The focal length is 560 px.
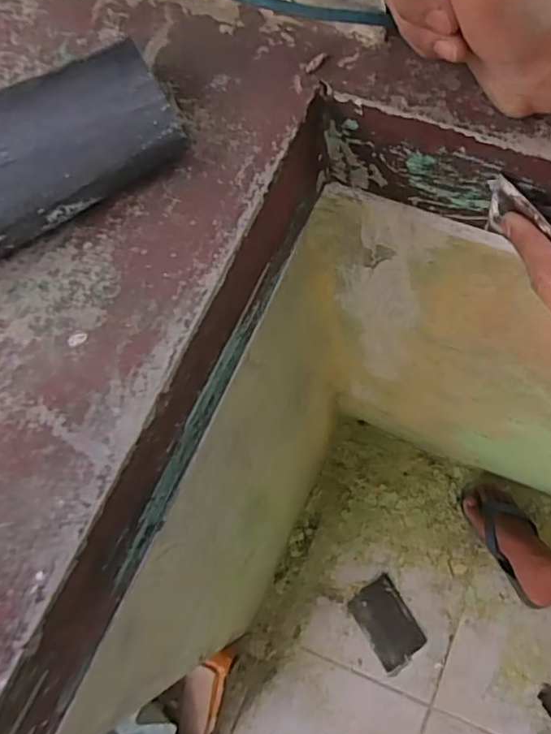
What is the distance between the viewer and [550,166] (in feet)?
0.825

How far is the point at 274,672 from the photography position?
40.65 inches

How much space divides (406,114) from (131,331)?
6.64 inches

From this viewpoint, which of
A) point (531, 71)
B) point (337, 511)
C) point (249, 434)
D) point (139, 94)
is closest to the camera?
point (531, 71)

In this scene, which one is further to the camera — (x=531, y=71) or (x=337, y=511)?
(x=337, y=511)

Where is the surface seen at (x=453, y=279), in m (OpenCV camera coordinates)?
(0.164, -0.081, 0.479)

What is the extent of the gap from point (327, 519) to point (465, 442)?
12.52 inches

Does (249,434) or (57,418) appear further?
(249,434)

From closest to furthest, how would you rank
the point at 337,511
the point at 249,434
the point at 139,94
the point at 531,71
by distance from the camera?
the point at 531,71 → the point at 139,94 → the point at 249,434 → the point at 337,511

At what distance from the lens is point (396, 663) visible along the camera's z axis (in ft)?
3.280

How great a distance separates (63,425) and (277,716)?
94.9 cm

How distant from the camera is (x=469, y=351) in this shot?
1.994ft

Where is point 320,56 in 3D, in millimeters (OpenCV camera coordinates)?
(26, -162, 281)

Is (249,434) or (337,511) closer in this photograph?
(249,434)

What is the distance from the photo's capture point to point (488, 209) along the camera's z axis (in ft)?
0.996

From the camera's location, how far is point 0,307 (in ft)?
0.876

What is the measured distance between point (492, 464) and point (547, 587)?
220 millimetres

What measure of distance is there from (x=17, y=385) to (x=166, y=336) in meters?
0.061

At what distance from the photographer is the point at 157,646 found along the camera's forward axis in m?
0.556

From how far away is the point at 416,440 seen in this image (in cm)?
109.2

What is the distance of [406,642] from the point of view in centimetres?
100.6

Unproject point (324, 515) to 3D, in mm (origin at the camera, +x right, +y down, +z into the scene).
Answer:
(112, 280, 1109)

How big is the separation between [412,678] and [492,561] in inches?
9.62
